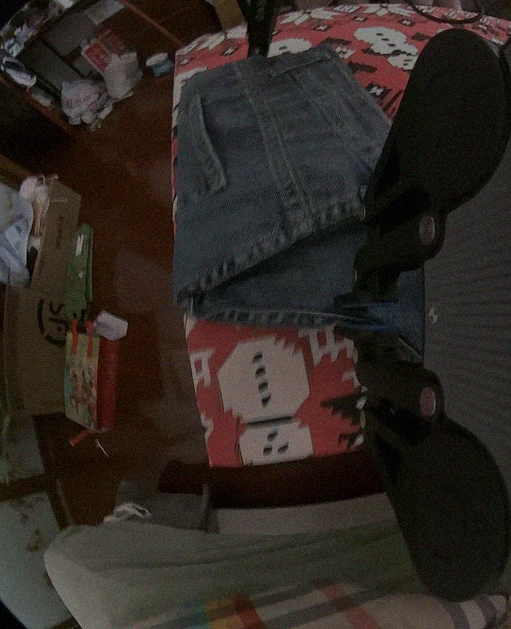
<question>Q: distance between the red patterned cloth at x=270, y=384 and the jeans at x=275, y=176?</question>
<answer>Around 0.139 meters.</answer>
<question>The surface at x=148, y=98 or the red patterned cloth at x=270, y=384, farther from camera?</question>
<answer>The surface at x=148, y=98.</answer>
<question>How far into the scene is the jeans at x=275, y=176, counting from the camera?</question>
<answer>Around 0.181 meters.</answer>
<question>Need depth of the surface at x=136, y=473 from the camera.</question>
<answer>Around 0.773 meters.</answer>
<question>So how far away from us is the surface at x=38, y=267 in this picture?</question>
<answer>Around 0.767 meters.</answer>
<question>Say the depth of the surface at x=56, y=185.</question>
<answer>Around 0.843 meters.</answer>
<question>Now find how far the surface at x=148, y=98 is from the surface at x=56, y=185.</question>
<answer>Around 0.644 meters.</answer>
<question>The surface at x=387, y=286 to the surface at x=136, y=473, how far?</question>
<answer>Around 0.985 meters.</answer>
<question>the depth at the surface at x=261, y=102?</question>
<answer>Around 0.198 meters.</answer>
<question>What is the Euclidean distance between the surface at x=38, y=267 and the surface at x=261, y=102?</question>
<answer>Around 0.993 meters.</answer>
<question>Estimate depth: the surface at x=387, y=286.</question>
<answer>Around 0.097 meters.</answer>
